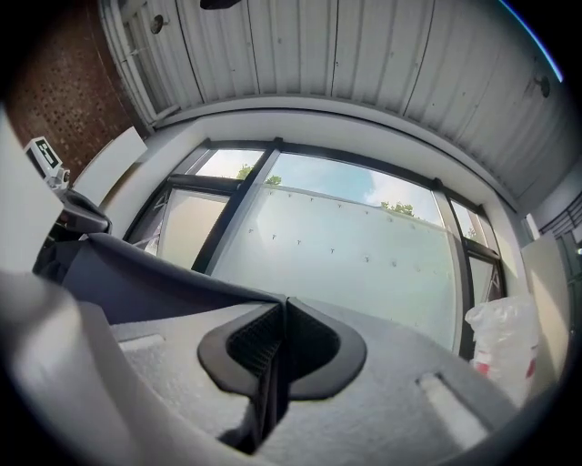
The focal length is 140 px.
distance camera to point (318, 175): 106.9 centimetres
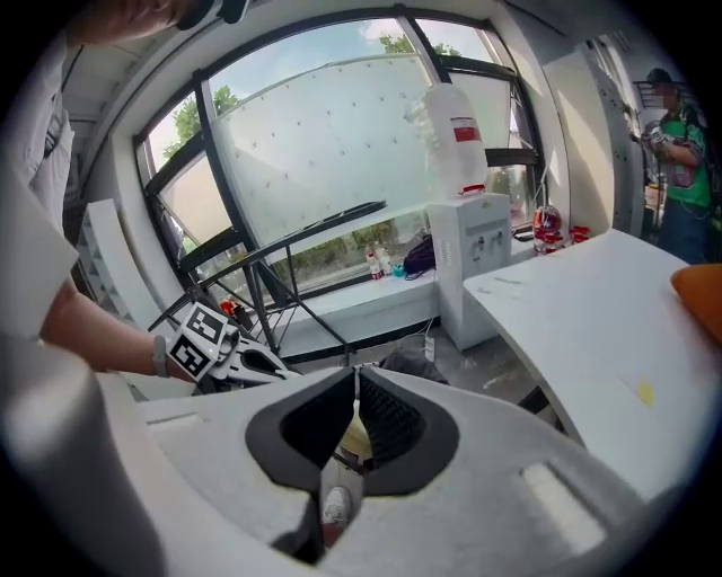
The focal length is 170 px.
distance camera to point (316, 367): 117.9 centimetres
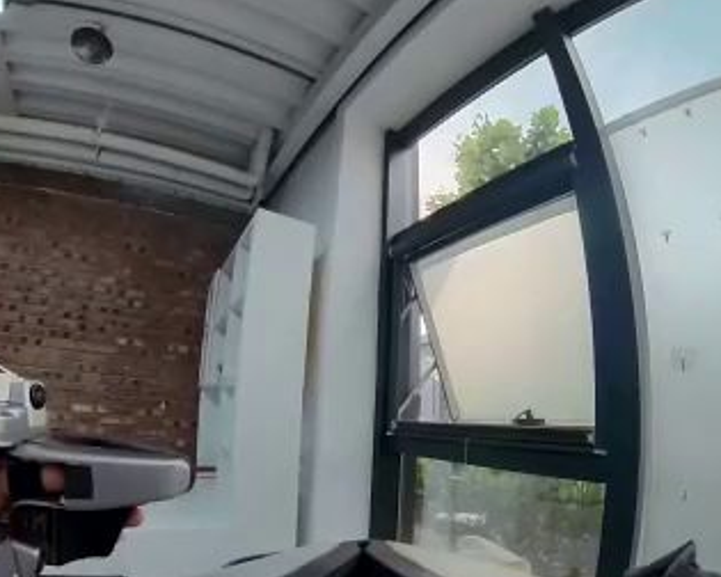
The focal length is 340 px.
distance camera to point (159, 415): 175.1 centimetres
